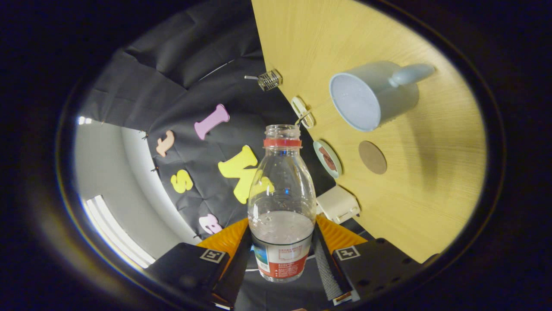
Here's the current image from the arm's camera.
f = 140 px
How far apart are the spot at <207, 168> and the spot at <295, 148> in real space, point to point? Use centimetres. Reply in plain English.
The spot at <295, 148> lies at a distance from the spot at <207, 168> of about 92.2 centimetres.
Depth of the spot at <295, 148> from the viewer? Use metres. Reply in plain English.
The range from the camera to the spot at <295, 148> is 0.104 metres.
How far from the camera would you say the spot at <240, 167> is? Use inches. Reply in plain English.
Along the camera's viewing axis, the spot at <240, 167> is 33.7 inches out.
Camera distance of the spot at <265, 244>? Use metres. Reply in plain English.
From the viewpoint of this photo, the spot at <265, 244> is 0.093 metres away.
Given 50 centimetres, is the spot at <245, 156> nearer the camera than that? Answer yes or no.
no
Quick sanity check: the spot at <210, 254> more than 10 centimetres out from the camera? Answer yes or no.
no
